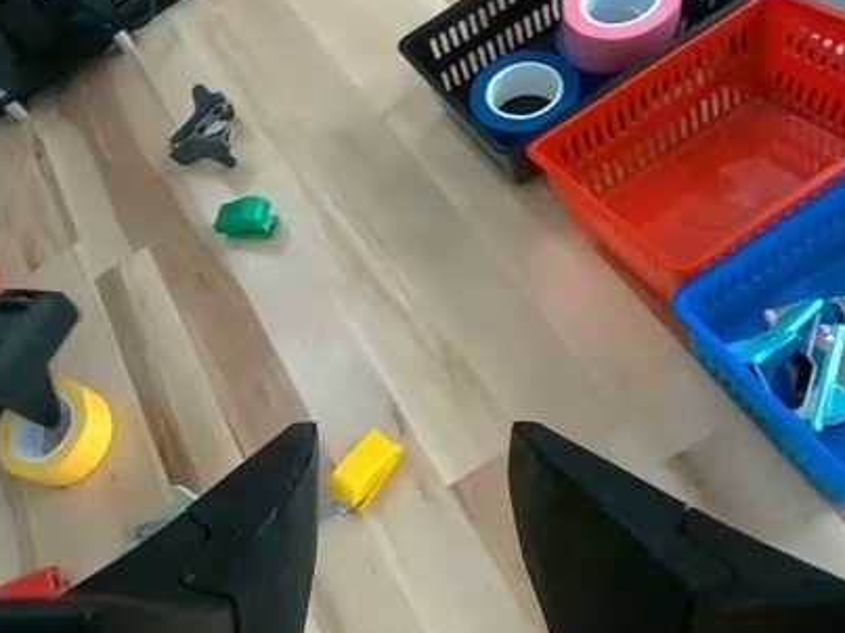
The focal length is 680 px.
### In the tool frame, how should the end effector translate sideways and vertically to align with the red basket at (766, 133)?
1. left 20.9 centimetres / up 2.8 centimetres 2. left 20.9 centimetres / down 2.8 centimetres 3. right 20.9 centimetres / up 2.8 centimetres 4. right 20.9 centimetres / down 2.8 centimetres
3. right 20.9 centimetres / up 2.8 centimetres

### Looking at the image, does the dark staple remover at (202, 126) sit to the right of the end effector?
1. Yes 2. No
2. No

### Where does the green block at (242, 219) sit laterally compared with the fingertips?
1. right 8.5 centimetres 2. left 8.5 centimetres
2. left 8.5 centimetres

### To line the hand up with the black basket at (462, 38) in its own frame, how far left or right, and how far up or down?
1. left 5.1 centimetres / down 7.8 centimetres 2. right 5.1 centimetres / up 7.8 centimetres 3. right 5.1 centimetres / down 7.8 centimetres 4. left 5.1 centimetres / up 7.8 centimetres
2. right 5.1 centimetres / up 7.8 centimetres

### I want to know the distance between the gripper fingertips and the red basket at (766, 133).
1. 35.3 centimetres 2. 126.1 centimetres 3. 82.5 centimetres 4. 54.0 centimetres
1. 35.3 centimetres

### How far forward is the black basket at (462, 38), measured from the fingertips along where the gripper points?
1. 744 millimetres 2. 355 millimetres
2. 355 millimetres

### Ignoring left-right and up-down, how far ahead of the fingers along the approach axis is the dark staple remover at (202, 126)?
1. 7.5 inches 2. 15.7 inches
2. 15.7 inches

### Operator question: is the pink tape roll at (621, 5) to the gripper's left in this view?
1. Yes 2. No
2. No

